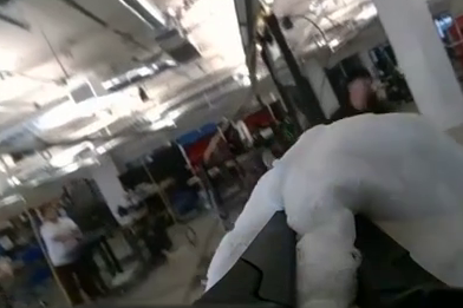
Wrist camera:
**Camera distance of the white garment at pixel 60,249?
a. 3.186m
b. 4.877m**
b.

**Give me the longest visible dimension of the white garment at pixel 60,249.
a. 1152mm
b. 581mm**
b.

